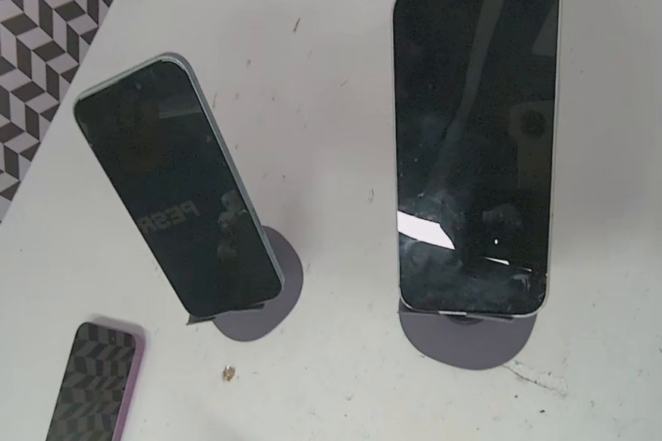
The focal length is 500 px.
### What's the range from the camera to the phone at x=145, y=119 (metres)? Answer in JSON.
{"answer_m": 0.268}

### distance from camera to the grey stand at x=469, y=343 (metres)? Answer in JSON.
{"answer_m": 0.319}

